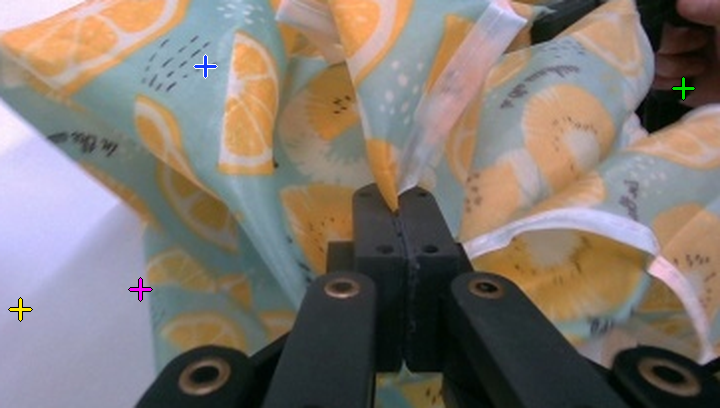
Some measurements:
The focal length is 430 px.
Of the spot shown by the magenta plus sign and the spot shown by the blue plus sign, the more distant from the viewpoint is the spot shown by the magenta plus sign.
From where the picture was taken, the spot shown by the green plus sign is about 314 mm away.
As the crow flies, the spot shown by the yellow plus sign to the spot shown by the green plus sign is 413 mm.
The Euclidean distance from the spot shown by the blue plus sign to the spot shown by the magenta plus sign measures 109 mm.
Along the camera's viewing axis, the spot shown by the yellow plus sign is 161 mm out.
